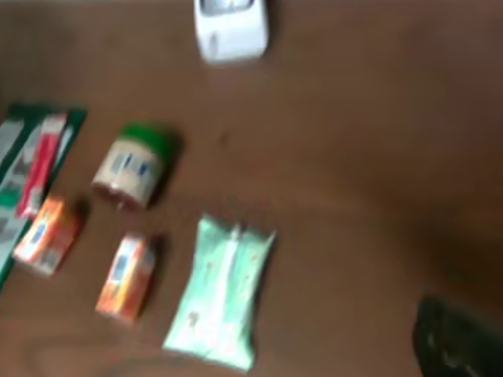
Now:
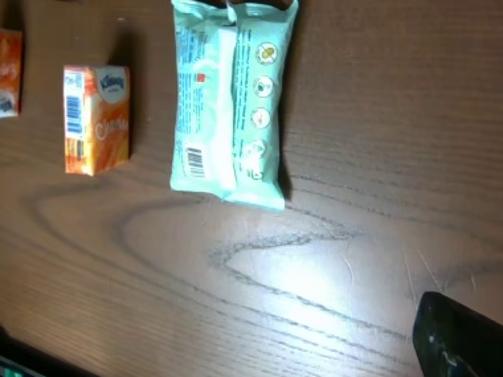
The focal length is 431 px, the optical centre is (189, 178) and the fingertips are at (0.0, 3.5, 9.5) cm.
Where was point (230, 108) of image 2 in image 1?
[225, 287]
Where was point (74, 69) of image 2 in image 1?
[132, 238]
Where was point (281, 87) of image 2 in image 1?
[258, 281]
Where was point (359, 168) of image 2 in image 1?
[306, 341]
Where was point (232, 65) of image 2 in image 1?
[231, 260]
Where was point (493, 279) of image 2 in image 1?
out of view
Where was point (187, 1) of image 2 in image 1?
[209, 222]
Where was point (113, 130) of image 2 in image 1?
[138, 289]
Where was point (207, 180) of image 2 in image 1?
[196, 339]
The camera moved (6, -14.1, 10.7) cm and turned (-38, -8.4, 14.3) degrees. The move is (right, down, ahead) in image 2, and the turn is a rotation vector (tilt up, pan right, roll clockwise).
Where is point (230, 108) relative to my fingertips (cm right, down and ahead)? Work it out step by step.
In image 1: (225, 287)
Lens distortion: small
With the camera's turn undone = (225, 287) rotated by (38, 8.4, -14.3) degrees = (286, -34)
Disparity in y = -34 − 108 = -142 px
Pixels from centre = -34 − 178 = -212 px
Depth = (focal length × move down − pixels from centre × move ahead) ÷ disparity = (431 × (-14.1) − (-212) × 10.7) ÷ (-142) = (-6077.1 − (-2268.4)) ÷ (-142) = -3808.7 ÷ (-142) = 26.8 cm
Right of the camera = (x − centre x) × depth ÷ focal length = (230 − 189) × 26.8 ÷ 431 = 2.5 cm
Down from the camera = (y − centre y) × depth ÷ focal length = (108 − 178) × 26.8 ÷ 431 = -4.4 cm
Offset = (right, down, depth) − fingertips = (2.5, -4.4, 26.8) − (0.0, 3.5, 9.5) = (2.5, -7.9, 17.3) cm
Would closing now pinch that exact spot? no
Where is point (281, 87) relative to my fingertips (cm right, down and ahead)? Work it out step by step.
In image 1: (258, 281)
Lens distortion: small
With the camera's turn undone = (258, 281) rotated by (38, 8.4, -14.3) degrees = (322, -52)
Disparity in y = -52 − 87 = -139 px
Pixels from centre = -52 − 178 = -230 px
Depth = (focal length × move down − pixels from centre × move ahead) ÷ disparity = (431 × (-14.1) − (-230) × 10.7) ÷ (-139) = (-6077.1 − (-2461)) ÷ (-139) = -3616.1 ÷ (-139) = 26.0 cm
Right of the camera = (x − centre x) × depth ÷ focal length = (281 − 189) × 26.0 ÷ 431 = 5.5 cm
Down from the camera = (y − centre y) × depth ÷ focal length = (87 − 178) × 26.0 ÷ 431 = -5.5 cm
Offset = (right, down, depth) − fingertips = (5.5, -5.5, 26.0) − (0.0, 3.5, 9.5) = (5.5, -9.0, 16.5) cm
Would closing now pinch that exact spot? no
